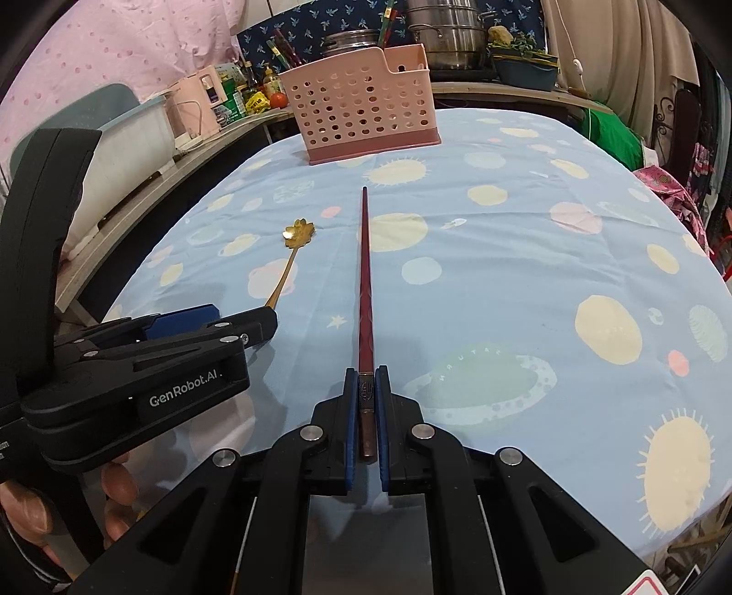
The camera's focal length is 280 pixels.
Input: Depth reading at the spot at pixel (504, 391) (centimeters)?
Output: 11.1 cm
Input: Depth reading at the spot at pixel (296, 416) (centimeters)?
Output: 12.5 cm
Input: Depth reading at the spot at pixel (208, 347) (centimeters)?
Output: 8.8 cm
Input: Depth reading at the spot at pixel (405, 331) (centimeters)?
Output: 14.5 cm
Input: Depth reading at the spot at pixel (324, 92) (centimeters)?
Output: 27.4 cm
Input: Depth reading at the spot at pixel (360, 169) (centimeters)?
Output: 29.8 cm
Input: Tell me how far it is between the spot at pixel (405, 331) and the spot at pixel (324, 92). (in centimeters)
Output: 31.6 cm
